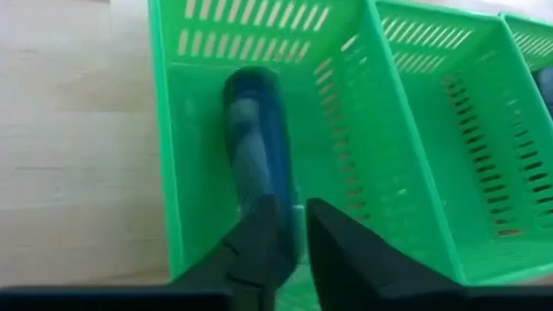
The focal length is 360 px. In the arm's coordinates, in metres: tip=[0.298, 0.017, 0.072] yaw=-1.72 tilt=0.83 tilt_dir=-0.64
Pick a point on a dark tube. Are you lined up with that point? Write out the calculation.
Dark tube: pixel (259, 156)
Going straight down, the gripper lands at: (210, 238)
Gap right in the image ≈ 0.004 m
Gap up in the image ≈ 0.028 m
Image right, in the arm's axes = (cos(yaw), sin(yaw)) = (cos(-1.72), sin(-1.72)) = (-0.149, -0.989)
Image up, in the arm's axes = (-sin(yaw), cos(yaw)) = (0.989, -0.149)
Move = gap right × image right + gap up × image up = 0.004 × (-0.149, -0.989) + 0.028 × (0.989, -0.149) = (0.027, -0.008) m
Target = tip + move = (0.298, 0.017) + (0.027, -0.008) = (0.325, 0.009) m
Length of the move = √(0.027² + (-0.008)²) = 0.028 m
Lined up (within 0.02 m)? 0.028 ≥ 0.02, so no
